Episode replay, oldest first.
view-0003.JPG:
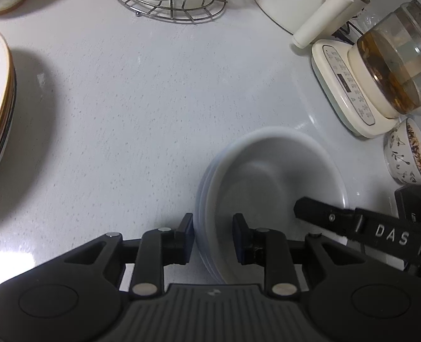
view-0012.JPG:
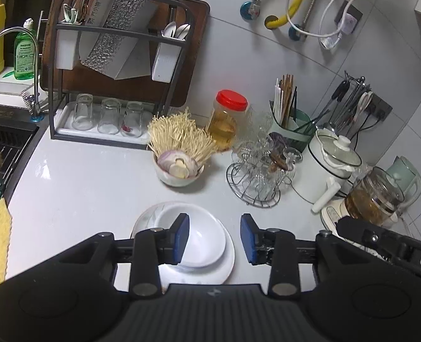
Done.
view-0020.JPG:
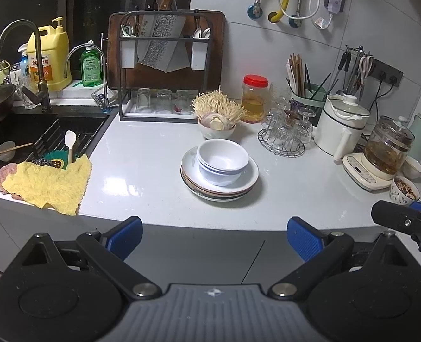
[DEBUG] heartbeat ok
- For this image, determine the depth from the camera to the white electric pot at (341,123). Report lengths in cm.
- 69.3 cm
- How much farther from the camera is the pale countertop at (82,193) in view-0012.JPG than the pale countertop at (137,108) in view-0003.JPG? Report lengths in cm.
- 24.6 cm
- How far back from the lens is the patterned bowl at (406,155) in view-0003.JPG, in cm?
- 27.6 cm
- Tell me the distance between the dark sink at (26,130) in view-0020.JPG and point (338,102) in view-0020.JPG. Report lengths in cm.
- 127.0 cm
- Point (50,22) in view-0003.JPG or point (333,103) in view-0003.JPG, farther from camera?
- Point (333,103) in view-0003.JPG
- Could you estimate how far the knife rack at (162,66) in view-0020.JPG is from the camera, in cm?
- 69.0 cm
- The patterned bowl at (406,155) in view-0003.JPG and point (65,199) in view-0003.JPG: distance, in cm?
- 43.2 cm
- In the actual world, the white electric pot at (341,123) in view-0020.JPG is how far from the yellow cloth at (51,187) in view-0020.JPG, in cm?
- 87.1 cm
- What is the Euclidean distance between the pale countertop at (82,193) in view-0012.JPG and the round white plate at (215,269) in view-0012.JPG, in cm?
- 30.4 cm
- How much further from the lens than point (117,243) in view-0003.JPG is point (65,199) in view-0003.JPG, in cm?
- 6.4 cm
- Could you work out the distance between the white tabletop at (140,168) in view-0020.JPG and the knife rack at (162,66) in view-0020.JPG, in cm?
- 33.3 cm
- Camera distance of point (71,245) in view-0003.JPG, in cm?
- 14.7 cm
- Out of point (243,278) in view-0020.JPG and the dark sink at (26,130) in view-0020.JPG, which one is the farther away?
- The dark sink at (26,130) in view-0020.JPG
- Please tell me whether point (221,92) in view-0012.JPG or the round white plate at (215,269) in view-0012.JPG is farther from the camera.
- Point (221,92) in view-0012.JPG
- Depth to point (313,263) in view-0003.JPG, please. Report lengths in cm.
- 8.2 cm
